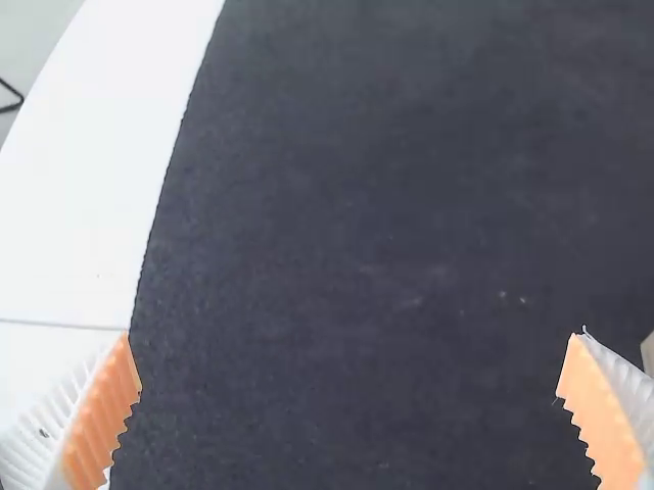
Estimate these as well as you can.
Question: Does the surface at (570, 233) lie beyond 200 millimeters of the camera? Yes or no?
Answer: Yes

Question: Length of the straight line joining the surface at (570, 233) and the surface at (458, 286)?
Answer: 114 millimeters

Question: How far does the camera sit from the surface at (21, 138)?
Answer: 557 millimeters

Question: what depth is the surface at (36, 111) at
Answer: 579 millimeters

Question: Along the viewing direction, how far away is the surface at (458, 286)?
Answer: 423 millimeters

Question: What's the distance to the surface at (340, 164) from the camera position?
Answer: 489 millimeters

Question: At what distance from the camera does the surface at (290, 276) appear?
Answer: 433 millimeters

Question: Compute the depth of the surface at (242, 286) in camera coordinates.
Answer: 430 millimeters

